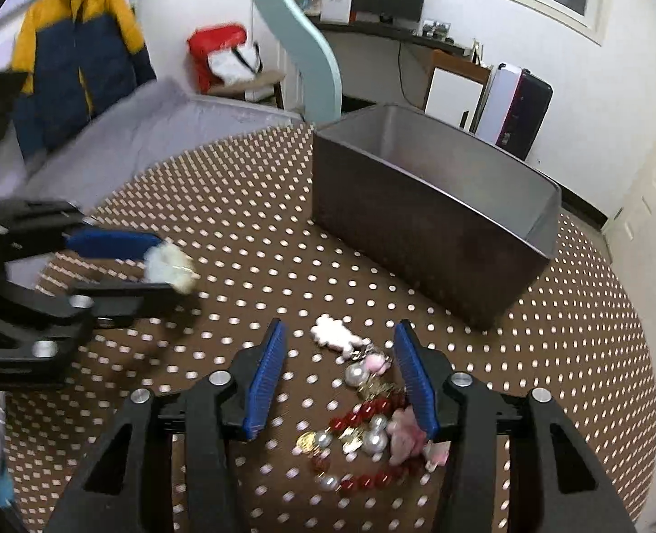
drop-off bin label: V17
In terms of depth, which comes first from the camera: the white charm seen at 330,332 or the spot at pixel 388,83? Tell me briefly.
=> The white charm seen at 330,332, it seems.
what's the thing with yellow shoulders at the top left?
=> a yellow and dark blue jacket
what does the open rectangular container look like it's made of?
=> It looks like dark metal.
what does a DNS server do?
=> It translates domain names into IP addresses.
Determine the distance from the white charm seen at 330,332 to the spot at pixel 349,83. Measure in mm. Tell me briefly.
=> Around 2335 mm, point to point.
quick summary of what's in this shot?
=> Black grippers with blue pads are over a brown spotted table holding beaded jewelry and an open rectangular container, with a room behind.
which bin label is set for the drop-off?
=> The drop-off bin label is V17.
